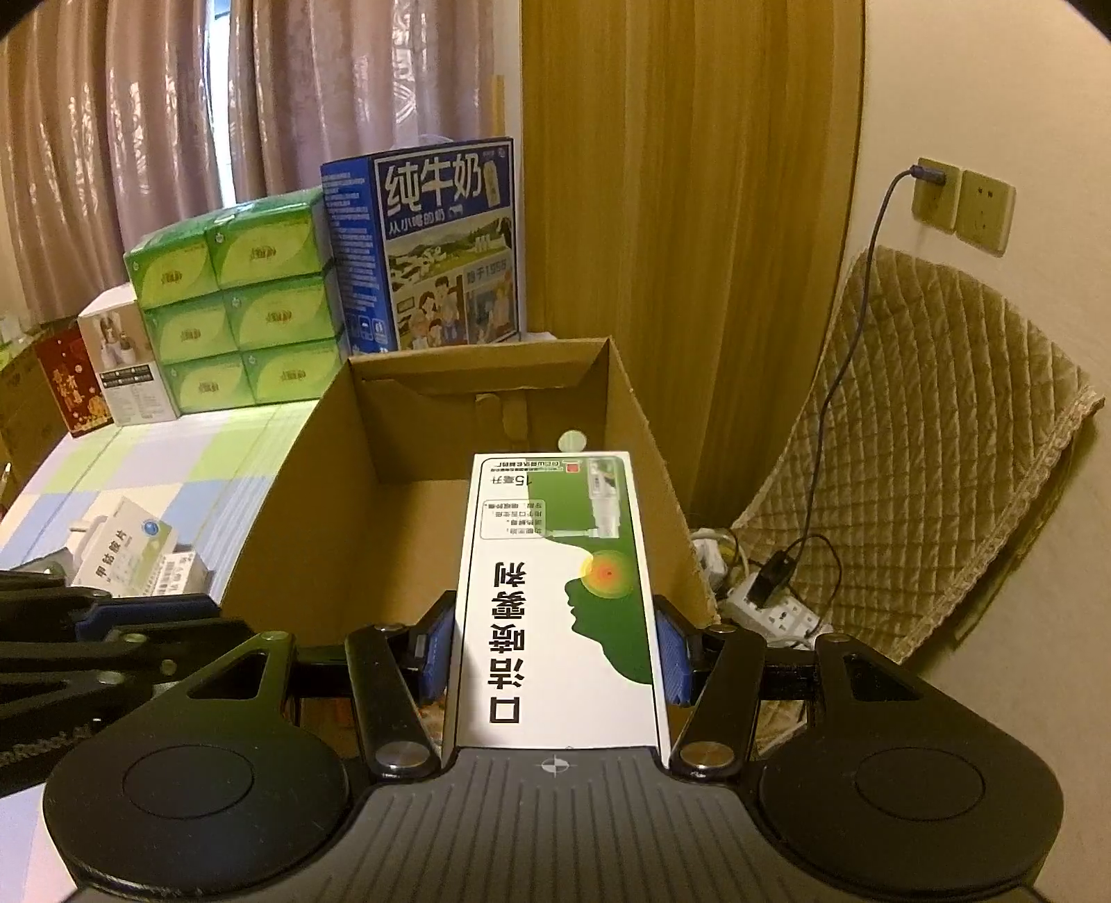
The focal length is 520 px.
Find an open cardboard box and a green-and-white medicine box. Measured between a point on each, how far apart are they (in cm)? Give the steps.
Open cardboard box: at (291, 501), depth ≈ 28.1 cm
Green-and-white medicine box: at (559, 597), depth ≈ 12.8 cm
Gap in the image plane ≈ 15.6 cm
Depth gap = 28.1 − 12.8 = 15.3 cm
Distance = √(gap in the image plane² + depth gap²) = √(15.6² + 15.3²) = 21.9 cm
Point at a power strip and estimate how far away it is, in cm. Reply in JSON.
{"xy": [771, 612], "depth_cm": 63.8}
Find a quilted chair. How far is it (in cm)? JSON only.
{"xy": [937, 452], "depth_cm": 47.7}
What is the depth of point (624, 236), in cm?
63.7
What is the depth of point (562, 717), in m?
0.11
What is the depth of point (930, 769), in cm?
4.5
